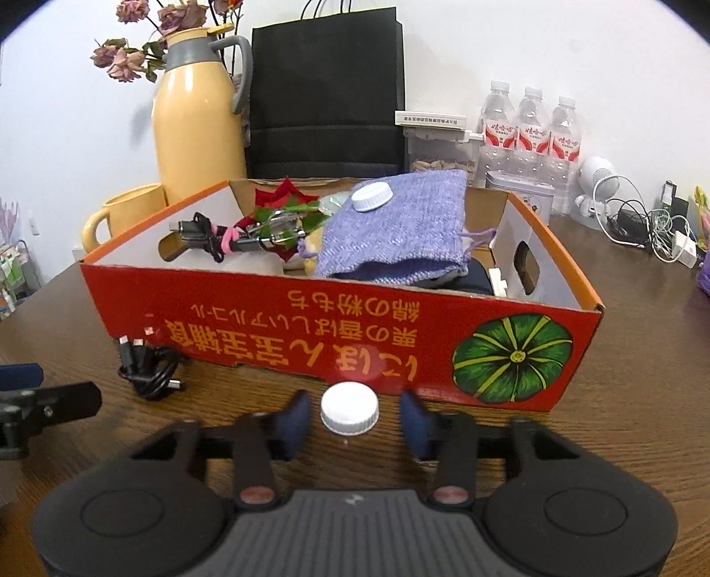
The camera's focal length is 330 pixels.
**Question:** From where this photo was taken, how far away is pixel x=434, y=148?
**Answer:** roughly 43 centimetres

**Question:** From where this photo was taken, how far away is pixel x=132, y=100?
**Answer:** roughly 56 centimetres

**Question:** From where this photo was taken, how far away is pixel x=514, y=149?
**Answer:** roughly 45 centimetres

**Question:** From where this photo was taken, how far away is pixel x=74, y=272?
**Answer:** roughly 34 centimetres

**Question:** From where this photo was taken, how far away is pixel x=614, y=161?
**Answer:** roughly 43 centimetres

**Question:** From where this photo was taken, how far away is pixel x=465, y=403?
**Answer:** roughly 17 centimetres

